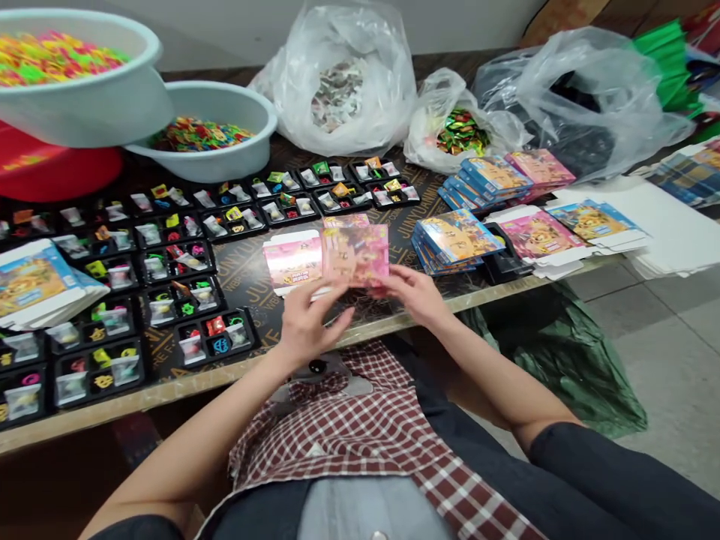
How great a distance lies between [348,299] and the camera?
1.449 ft

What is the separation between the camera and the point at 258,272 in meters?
0.457

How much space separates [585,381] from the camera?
2.158ft

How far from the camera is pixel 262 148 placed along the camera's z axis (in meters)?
0.566

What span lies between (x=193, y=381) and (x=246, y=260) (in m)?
0.284

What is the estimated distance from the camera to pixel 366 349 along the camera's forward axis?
450mm

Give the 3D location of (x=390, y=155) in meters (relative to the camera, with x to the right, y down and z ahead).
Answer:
(0.079, -0.404, 0.633)

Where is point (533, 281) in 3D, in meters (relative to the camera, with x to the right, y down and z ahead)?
(0.346, 0.031, 0.478)

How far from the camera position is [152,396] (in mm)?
329

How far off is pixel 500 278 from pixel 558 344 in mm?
470

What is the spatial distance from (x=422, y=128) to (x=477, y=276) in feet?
1.552

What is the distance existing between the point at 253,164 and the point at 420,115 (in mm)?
426

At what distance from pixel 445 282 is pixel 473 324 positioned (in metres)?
0.215

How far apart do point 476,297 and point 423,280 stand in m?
0.184

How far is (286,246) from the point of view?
0.481 metres

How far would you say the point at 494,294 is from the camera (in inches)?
17.91

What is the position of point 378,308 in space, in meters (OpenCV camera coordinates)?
(0.035, 0.097, 0.445)

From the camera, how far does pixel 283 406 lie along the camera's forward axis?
363mm
